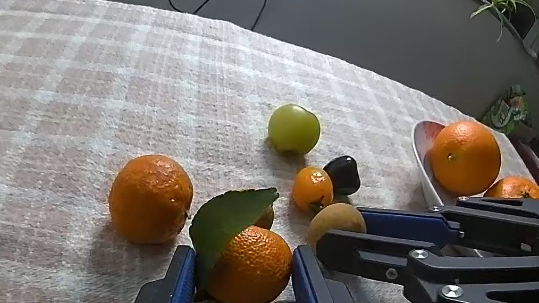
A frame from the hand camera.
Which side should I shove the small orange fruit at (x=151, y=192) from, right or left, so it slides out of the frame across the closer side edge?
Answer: right
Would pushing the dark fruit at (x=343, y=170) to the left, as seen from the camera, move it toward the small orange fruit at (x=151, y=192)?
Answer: yes
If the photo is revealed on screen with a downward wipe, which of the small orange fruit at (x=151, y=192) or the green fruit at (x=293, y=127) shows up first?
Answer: the green fruit
